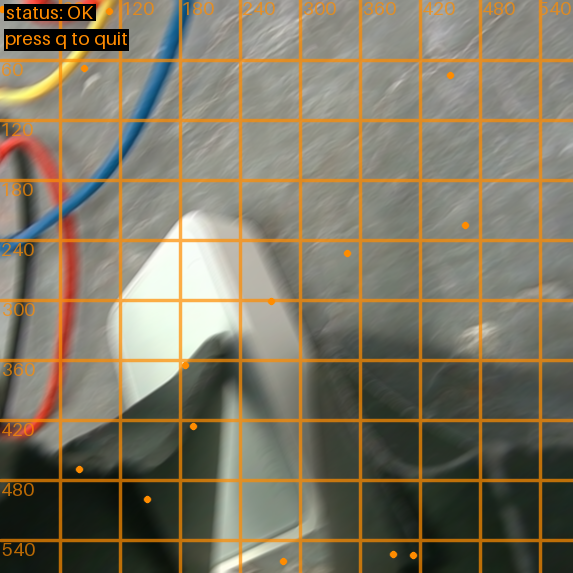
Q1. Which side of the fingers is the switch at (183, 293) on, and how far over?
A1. 1.1 inches left

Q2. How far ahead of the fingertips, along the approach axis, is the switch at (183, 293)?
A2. 0.8 inches

